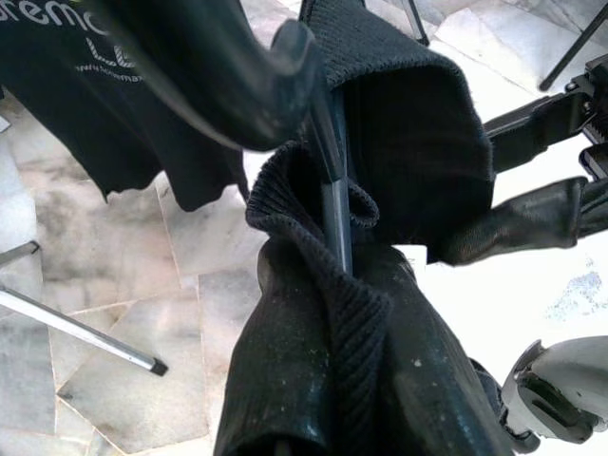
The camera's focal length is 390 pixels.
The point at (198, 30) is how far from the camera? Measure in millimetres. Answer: 49 mm
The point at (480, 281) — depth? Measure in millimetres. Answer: 819 mm
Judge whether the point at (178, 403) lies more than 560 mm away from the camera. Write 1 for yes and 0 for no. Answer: 1
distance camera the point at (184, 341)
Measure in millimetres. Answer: 830 mm
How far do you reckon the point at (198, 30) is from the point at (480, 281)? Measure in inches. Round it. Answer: 34 in
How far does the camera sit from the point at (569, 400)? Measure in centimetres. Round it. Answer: 38 cm
